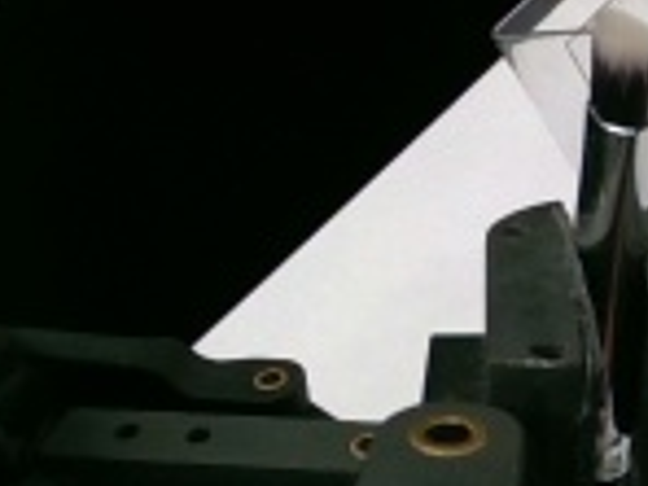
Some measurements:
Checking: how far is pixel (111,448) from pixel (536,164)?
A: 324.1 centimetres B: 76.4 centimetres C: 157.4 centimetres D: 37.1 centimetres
D
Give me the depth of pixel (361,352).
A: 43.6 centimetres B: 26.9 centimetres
A
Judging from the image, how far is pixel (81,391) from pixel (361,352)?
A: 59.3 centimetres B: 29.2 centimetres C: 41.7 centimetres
B
